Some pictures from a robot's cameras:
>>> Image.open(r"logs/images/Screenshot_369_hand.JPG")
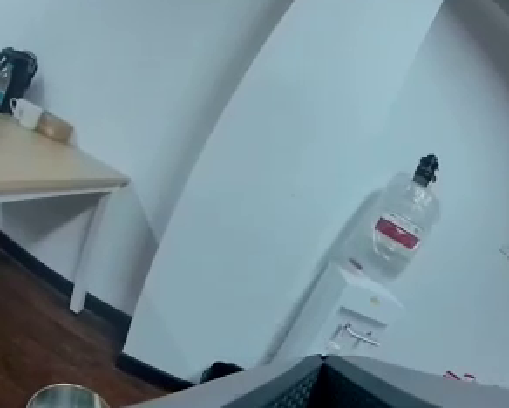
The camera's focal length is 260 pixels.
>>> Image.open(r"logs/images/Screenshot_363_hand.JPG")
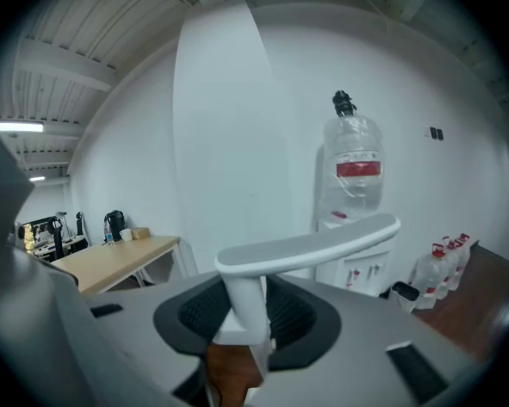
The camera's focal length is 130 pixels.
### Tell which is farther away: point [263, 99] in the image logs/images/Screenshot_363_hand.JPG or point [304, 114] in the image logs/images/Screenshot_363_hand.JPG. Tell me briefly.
Farther: point [304, 114] in the image logs/images/Screenshot_363_hand.JPG

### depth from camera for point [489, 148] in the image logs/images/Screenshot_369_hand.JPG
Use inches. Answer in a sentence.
It's about 43.3 inches away.

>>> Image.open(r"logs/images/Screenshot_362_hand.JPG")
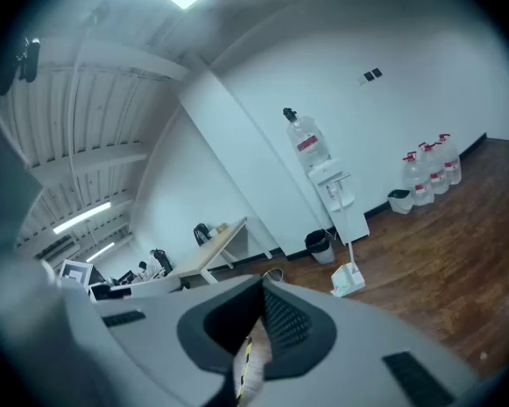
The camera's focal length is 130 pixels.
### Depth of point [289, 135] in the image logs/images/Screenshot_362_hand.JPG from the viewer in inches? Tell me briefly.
Maybe 45.8 inches.

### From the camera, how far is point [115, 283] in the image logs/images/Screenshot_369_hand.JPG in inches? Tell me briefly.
51.9 inches.

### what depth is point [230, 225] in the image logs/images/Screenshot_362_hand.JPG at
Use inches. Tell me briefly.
81.5 inches, roughly.

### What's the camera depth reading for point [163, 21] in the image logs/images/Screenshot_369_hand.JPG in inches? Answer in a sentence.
Its depth is about 46.7 inches.

